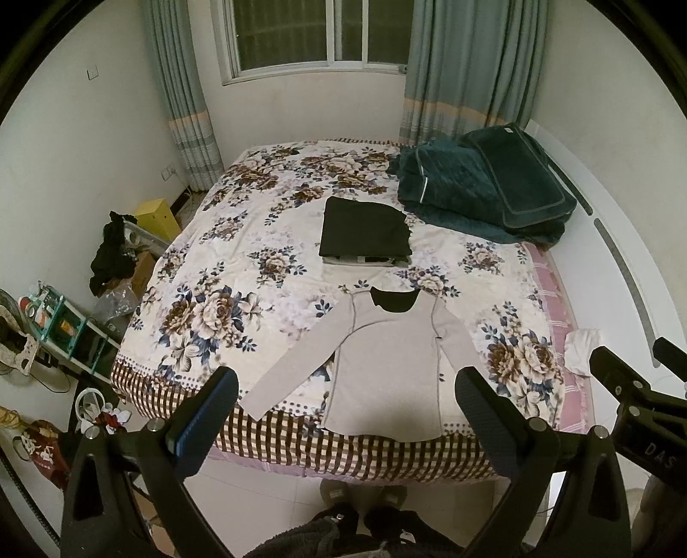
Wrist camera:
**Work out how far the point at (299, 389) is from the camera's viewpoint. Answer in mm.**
668 millimeters

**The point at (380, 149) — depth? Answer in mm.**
1375 millimeters

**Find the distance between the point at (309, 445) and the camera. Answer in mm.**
584 millimeters

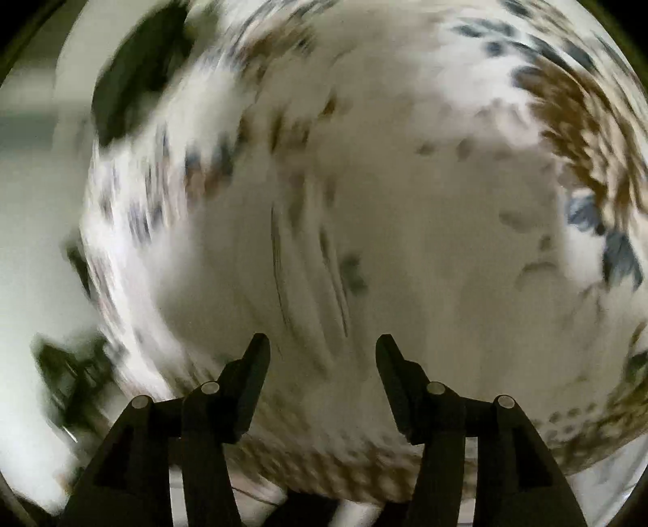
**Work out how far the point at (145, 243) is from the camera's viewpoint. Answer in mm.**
307 millimeters

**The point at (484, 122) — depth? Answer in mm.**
128 millimeters

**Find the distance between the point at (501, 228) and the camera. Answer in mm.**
132 millimeters

